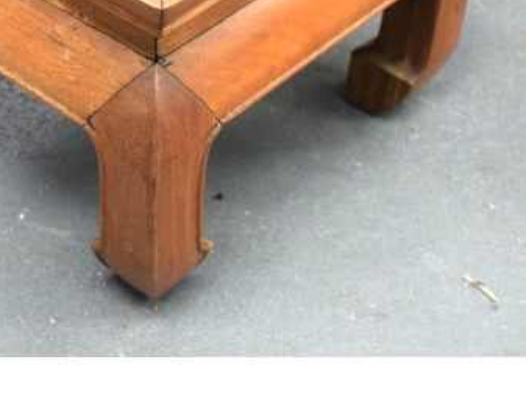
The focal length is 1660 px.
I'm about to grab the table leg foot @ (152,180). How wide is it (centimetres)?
6.5 centimeters
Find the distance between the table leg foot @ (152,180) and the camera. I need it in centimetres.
106.0 centimeters
